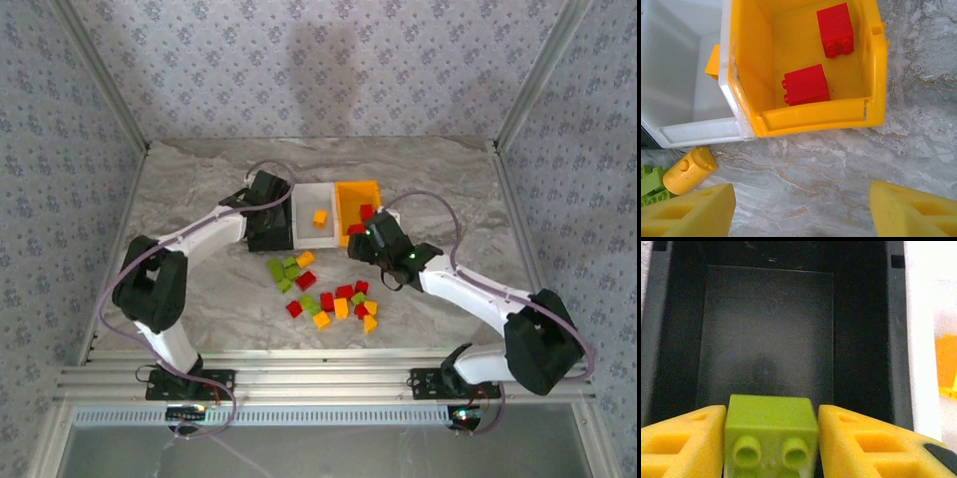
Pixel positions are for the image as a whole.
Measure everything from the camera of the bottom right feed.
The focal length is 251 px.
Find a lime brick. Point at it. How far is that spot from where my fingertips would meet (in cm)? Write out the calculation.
Where the fingertips would meet: at (772, 419), depth ≈ 9.3 cm
Lime brick: at (769, 416), depth ≈ 8.4 cm
Forward = object depth − fingertip depth = 8.4 − 9.3 = -0.9 cm
Right of the fingertips ≈ -0.1 cm
Down from the fingertips ≈ -0.5 cm
Straight-line distance = √(forward² + right² + down²) = √((-0.9)² + (-0.1)² + (-0.5)²) = 1.0 cm
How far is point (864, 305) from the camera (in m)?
0.14
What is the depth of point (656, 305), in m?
0.11
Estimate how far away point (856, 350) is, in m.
0.15
